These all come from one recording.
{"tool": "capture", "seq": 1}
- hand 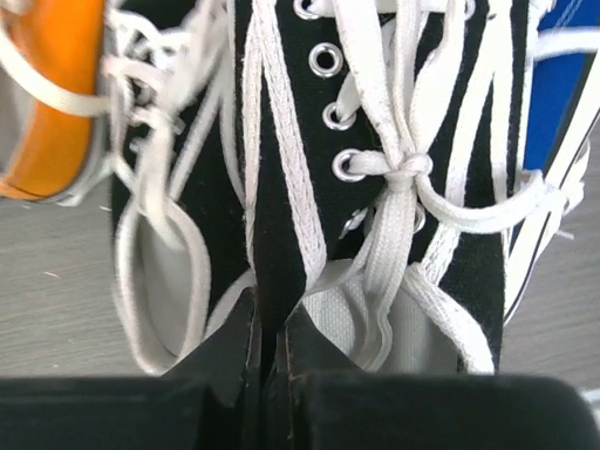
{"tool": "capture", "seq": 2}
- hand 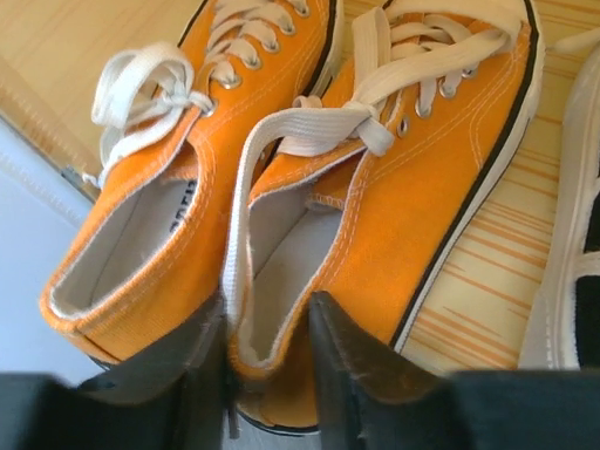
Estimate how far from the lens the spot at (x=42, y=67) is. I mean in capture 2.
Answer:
0.199 m
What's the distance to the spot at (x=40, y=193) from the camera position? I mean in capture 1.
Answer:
0.250 m
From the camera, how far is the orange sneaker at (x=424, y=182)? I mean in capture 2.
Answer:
0.171 m
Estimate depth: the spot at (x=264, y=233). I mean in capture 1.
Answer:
0.114 m
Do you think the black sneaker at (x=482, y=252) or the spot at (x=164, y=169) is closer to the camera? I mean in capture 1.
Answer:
the black sneaker at (x=482, y=252)
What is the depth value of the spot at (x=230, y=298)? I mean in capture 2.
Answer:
0.128 m
